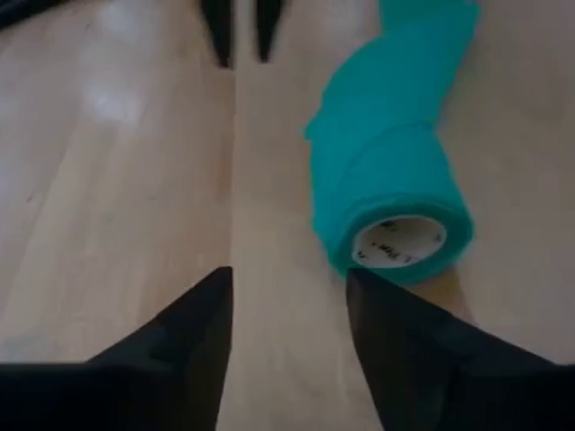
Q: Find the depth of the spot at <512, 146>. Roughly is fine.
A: approximately 17 cm
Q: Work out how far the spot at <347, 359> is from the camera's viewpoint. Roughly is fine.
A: approximately 13 cm
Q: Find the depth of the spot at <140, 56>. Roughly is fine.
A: approximately 32 cm
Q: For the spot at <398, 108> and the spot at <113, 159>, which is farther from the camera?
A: the spot at <113, 159>
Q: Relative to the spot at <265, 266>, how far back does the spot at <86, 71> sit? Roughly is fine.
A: approximately 17 cm
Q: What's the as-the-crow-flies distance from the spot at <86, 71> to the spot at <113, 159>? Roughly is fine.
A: approximately 15 cm
